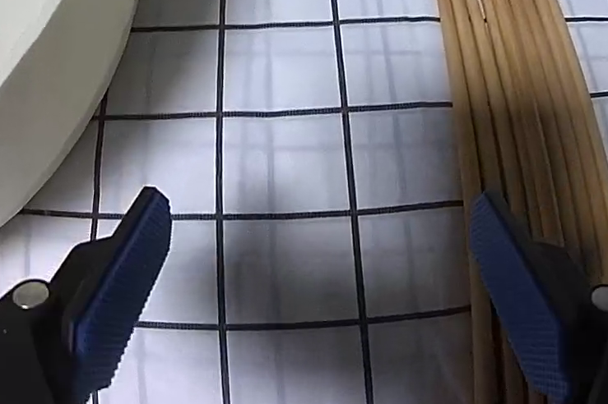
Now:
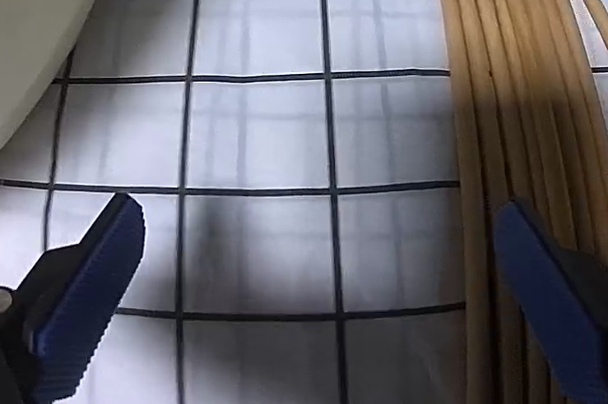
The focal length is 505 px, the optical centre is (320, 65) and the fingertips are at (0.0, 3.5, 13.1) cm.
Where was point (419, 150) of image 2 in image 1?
[427, 174]
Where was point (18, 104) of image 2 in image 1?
[64, 142]
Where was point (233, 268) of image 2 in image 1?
[266, 283]
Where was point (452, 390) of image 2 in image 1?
[462, 382]
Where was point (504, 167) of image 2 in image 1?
[502, 186]
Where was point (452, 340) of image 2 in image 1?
[461, 339]
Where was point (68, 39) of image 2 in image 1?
[106, 79]
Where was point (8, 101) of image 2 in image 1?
[56, 141]
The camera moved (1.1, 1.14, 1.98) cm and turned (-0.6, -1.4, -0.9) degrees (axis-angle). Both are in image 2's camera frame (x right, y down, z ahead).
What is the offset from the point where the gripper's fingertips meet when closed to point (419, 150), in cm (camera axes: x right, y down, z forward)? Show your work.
In image 1: (427, 174)
Lens distortion: too large to triangulate
Depth by eye ~ 16.0 cm
Right of the camera = (x - centre x) * depth / focal length = (419 - 320) * 16.0 / 505 = 3.1 cm
Down from the camera = (y - centre y) * depth / focal length = (150 - 65) * 16.0 / 505 = 2.7 cm
From the fingertips = (right, down, depth) - fingertips = (3.1, 2.7, 16.0) - (0.0, 3.5, 13.1) = (3.1, -0.8, 2.9) cm
Would closing now pinch that exact spot? no
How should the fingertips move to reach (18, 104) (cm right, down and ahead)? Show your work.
In image 1: (64, 142)
Lens distortion: too large to triangulate
Depth by eye ~ 13.9 cm
Right of the camera ~ -9.6 cm
Down from the camera ~ 1.2 cm
From the fingertips = (right, down, depth) - fingertips = (-9.6, 1.2, 13.9) - (0.0, 3.5, 13.1) = (-9.6, -2.3, 0.8) cm
Would closing now pinch that exact spot? no
